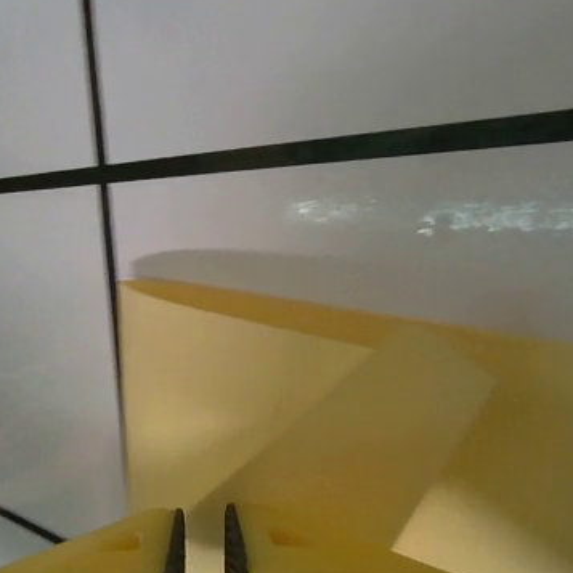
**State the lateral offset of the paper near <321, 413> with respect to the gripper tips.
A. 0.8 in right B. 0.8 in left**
A. 0.8 in right

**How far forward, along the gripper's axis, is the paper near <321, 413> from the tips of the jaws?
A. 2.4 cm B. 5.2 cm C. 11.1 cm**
A. 2.4 cm

